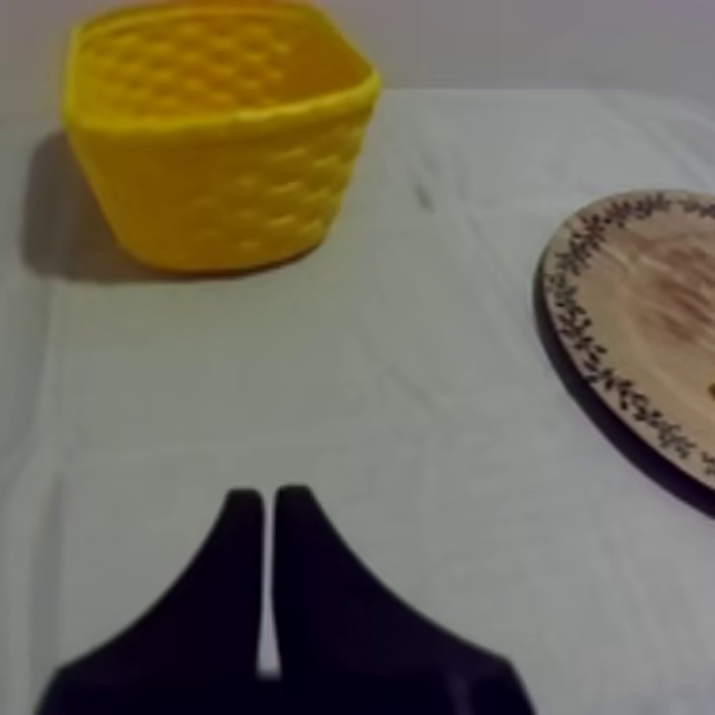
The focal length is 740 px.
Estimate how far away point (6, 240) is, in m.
0.502
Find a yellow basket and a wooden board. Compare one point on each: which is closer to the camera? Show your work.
Yellow basket: at (219, 92), depth ≈ 58.9 cm
Wooden board: at (664, 259), depth ≈ 46.5 cm
Compare the depths: 46.5 < 58.9
Closer to the camera: wooden board
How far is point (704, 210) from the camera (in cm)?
49.8
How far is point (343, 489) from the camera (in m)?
0.343
